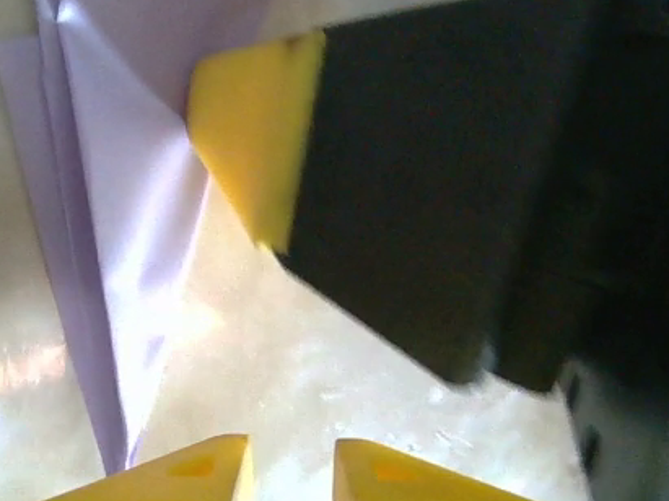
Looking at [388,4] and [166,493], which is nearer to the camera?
[166,493]

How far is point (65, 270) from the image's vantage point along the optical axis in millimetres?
114

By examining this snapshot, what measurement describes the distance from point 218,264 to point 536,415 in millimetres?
164

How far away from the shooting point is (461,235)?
0.088 metres

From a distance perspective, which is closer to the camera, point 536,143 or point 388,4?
point 536,143

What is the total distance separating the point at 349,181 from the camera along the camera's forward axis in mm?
91

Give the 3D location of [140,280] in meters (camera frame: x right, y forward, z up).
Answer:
(-0.038, 0.125, -0.006)

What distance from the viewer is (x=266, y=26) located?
0.125 meters

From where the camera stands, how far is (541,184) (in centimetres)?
8.4

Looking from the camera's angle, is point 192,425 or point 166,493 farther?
point 192,425

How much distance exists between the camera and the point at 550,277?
0.091 meters

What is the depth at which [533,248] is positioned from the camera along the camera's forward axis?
91 millimetres

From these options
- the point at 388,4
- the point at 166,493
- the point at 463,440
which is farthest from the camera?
the point at 463,440

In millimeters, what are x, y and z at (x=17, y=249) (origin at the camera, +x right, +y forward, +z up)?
(-55, 107, 0)

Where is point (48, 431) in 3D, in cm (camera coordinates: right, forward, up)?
(-5.6, 12.2, -3.5)

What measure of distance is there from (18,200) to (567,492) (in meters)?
0.269

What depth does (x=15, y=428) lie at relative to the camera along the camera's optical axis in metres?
0.117

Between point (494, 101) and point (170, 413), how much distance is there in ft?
0.320

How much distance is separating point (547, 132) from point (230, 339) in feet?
0.287

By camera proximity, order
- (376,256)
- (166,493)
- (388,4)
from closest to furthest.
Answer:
1. (166,493)
2. (376,256)
3. (388,4)

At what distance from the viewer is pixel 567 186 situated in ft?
0.290

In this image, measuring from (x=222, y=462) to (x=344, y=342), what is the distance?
90mm
